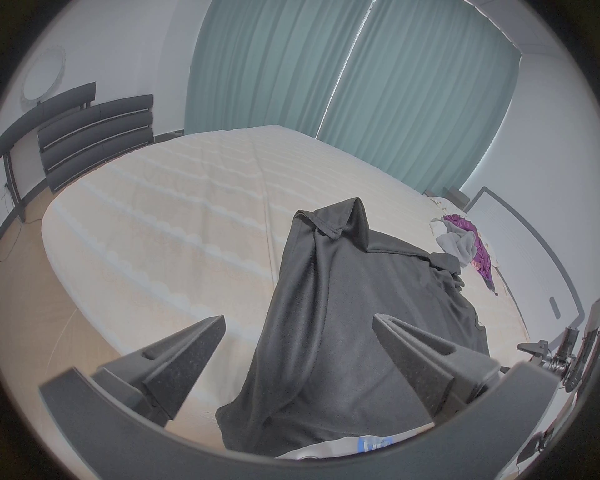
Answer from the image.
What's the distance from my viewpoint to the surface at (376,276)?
26.0 centimetres

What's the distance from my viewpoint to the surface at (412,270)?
30.6 centimetres

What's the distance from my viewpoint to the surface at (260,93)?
121.2 centimetres

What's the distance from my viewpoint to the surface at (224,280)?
17.2 centimetres

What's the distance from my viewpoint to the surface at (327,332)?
16.3 centimetres

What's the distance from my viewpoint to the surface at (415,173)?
137.8 centimetres

